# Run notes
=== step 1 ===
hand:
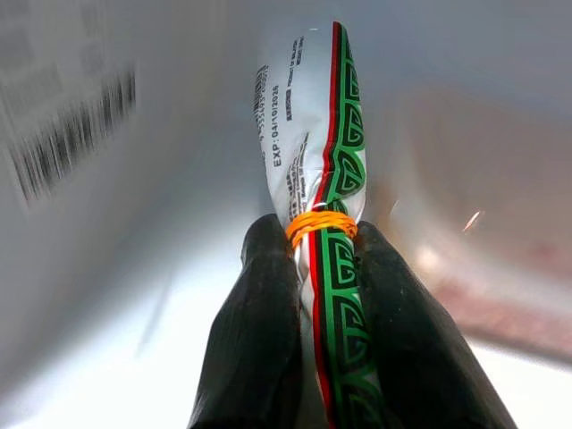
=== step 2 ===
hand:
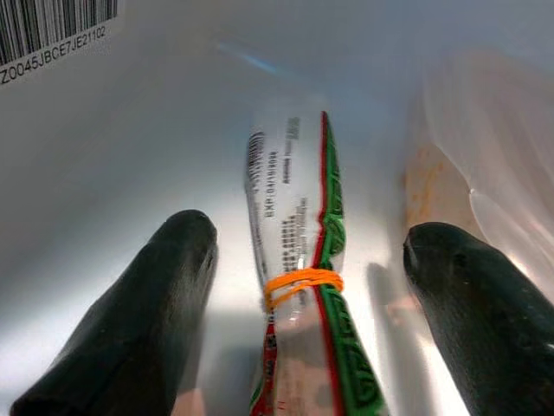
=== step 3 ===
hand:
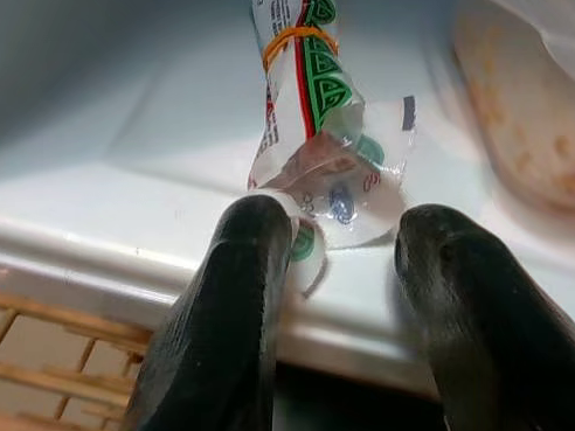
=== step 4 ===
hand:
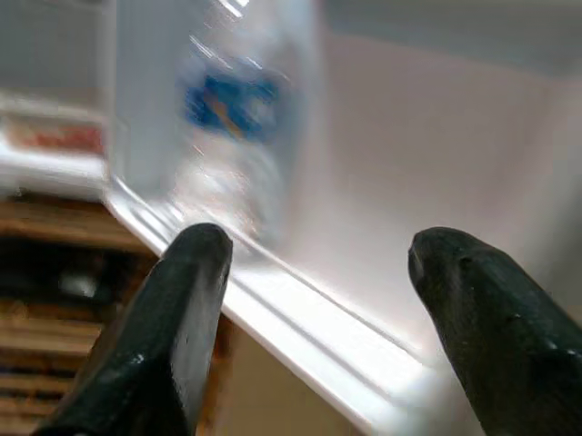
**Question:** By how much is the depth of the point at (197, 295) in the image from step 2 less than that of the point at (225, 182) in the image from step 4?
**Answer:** 0.170 m

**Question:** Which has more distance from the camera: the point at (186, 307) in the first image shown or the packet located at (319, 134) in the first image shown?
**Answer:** the point at (186, 307) in the first image shown

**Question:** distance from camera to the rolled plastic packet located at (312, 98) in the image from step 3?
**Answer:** 0.131 m

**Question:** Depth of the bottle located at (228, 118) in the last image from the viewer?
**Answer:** 0.231 m

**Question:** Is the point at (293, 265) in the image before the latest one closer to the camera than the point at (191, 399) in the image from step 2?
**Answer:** nope

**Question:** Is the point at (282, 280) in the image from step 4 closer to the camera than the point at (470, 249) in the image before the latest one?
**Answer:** nope

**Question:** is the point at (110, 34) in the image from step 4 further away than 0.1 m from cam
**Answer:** yep

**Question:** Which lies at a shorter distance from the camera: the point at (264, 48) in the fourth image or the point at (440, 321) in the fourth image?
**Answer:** the point at (440, 321) in the fourth image

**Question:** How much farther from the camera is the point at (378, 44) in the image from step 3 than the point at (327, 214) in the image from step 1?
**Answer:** 0.093 m

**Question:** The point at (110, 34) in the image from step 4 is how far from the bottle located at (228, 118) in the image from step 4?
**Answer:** 0.128 m

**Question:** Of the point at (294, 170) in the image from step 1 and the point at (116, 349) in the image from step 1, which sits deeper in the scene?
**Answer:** the point at (116, 349) in the image from step 1

